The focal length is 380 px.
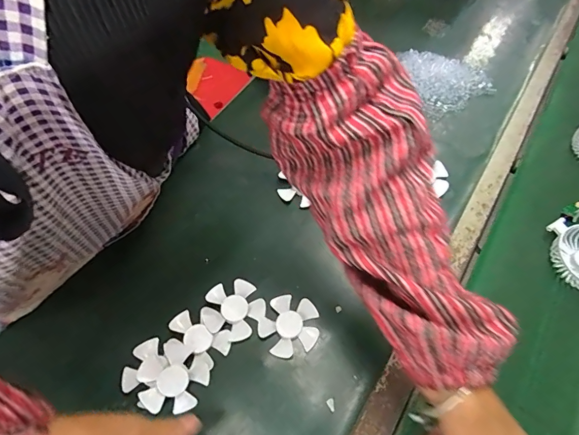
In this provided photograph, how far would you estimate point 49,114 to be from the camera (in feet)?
0.746

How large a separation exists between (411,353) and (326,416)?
175 millimetres

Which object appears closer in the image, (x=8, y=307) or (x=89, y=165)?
(x=89, y=165)

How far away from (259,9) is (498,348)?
0.882 ft

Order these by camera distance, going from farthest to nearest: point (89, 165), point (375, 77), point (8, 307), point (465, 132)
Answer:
1. point (465, 132)
2. point (8, 307)
3. point (89, 165)
4. point (375, 77)

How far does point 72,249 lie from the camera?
40.8 cm

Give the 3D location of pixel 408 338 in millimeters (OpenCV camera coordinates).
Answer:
(92, 93, 286)

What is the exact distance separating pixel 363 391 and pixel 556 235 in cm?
33.2

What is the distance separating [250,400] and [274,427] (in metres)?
0.039

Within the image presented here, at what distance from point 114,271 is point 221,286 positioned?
0.130 meters

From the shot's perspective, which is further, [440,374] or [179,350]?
[179,350]

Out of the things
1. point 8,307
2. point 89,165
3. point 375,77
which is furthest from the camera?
point 8,307

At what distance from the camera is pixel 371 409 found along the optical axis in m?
0.413

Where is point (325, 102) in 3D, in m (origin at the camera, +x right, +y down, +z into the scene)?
(0.025, -0.078, 0.259)

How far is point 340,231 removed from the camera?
29.5 cm

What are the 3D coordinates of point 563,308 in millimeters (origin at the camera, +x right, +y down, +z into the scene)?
(355, 118, 461)

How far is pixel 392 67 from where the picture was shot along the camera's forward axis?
0.271 meters

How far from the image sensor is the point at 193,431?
337 millimetres

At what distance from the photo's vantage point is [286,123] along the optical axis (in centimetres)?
27.1

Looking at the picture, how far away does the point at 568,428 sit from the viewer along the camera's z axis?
16.06 inches

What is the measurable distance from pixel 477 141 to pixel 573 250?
0.207 metres

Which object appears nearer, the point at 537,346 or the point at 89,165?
the point at 89,165

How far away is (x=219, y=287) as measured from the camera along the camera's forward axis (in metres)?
0.476
